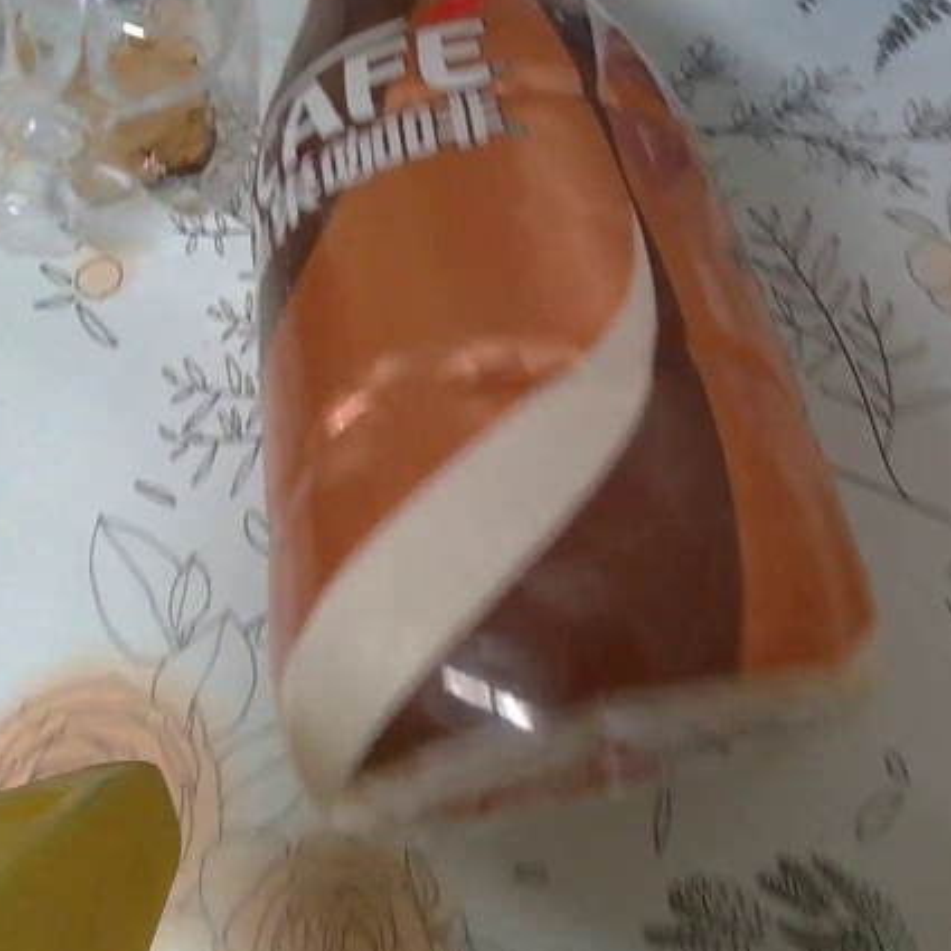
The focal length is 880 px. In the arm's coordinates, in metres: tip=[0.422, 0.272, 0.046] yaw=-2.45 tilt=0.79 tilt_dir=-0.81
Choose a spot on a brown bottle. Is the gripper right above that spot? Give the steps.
Brown bottle: pixel (565, 565)
Going straight down, the gripper lands at: (590, 797)
Offset right in the picture ~ 0.001 m
Offset up in the picture ~ 0.017 m
Picture right, in the arm's axes = (cos(yaw), sin(yaw)) = (cos(-2.45), sin(-2.45)) = (-0.770, -0.638)
Picture up, in the arm's axes = (-sin(yaw), cos(yaw)) = (0.638, -0.770)
Move = offset right * picture right + offset up * picture up = 0.001 * (-0.770, -0.638) + 0.017 * (0.638, -0.770) = (0.010, -0.014) m
Goal = tip + move = (0.422, 0.272) + (0.010, -0.014) = (0.432, 0.258) m
Distance to move = sqrt(0.010**2 + (-0.014)**2) = 0.017 m
Lined up (within 0.02 m)? 0.017 < 0.02, so yes
